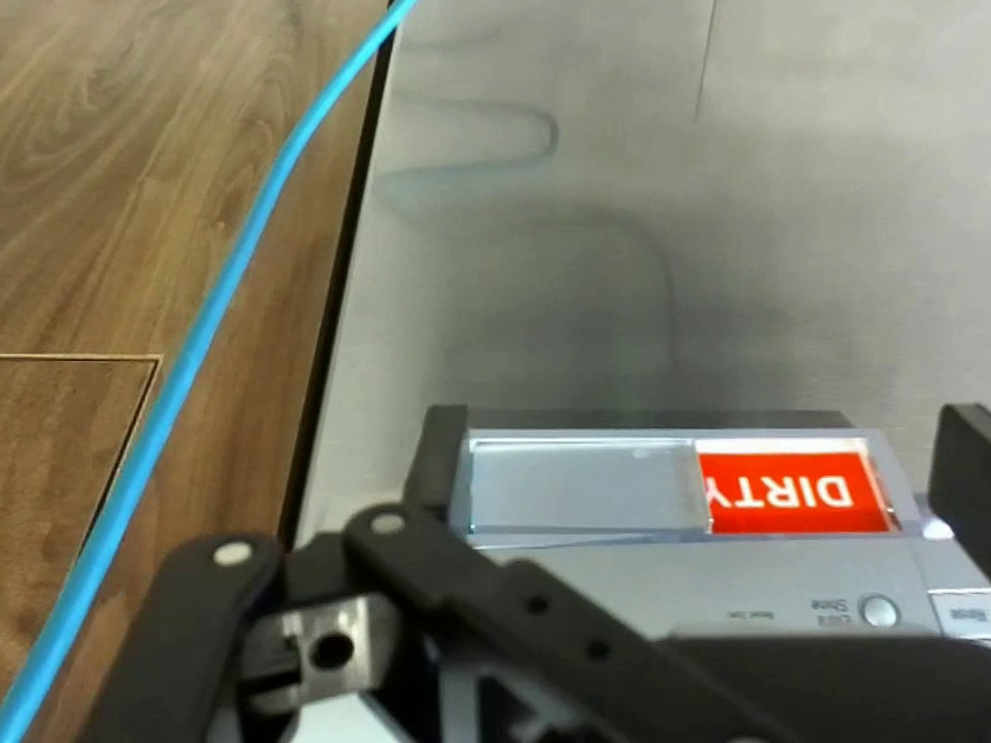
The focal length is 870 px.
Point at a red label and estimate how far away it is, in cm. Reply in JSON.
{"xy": [777, 492], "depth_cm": 30.9}
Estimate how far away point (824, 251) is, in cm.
42.7
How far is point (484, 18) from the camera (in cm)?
60.8
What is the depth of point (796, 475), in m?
0.315
